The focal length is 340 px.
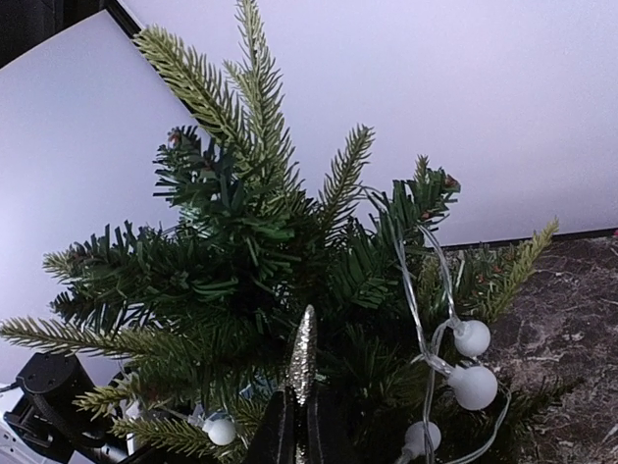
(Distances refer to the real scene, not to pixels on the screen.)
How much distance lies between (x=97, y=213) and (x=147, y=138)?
21.5cm

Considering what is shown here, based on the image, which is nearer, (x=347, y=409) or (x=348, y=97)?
(x=347, y=409)

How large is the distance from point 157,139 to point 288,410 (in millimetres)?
792

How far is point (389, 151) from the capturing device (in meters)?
0.57

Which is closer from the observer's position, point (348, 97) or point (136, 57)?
point (348, 97)

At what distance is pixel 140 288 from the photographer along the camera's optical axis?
0.11m

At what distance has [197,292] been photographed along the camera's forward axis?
12.5cm

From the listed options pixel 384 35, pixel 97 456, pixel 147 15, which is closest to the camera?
pixel 97 456

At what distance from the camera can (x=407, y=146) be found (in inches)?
21.17

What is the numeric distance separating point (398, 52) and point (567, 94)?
243 millimetres

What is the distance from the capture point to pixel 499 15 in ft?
1.00

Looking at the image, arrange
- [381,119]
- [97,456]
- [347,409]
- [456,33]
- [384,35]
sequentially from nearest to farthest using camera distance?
1. [347,409]
2. [97,456]
3. [456,33]
4. [384,35]
5. [381,119]

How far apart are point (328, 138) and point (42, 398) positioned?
0.60m

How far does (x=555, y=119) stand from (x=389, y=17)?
10.42 inches

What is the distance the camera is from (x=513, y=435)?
26.7 centimetres

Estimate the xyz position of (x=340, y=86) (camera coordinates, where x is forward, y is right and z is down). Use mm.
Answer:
(532, 55, -245)

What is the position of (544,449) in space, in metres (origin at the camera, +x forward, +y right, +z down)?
(0.230, 0.239, 0.217)

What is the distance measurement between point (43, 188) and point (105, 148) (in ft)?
0.56

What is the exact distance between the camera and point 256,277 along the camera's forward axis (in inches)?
5.53

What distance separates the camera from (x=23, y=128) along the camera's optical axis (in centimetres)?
52.9

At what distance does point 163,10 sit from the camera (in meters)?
0.61

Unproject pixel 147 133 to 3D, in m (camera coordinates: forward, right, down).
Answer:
(0.717, -0.385, -0.236)

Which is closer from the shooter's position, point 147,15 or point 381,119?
point 381,119
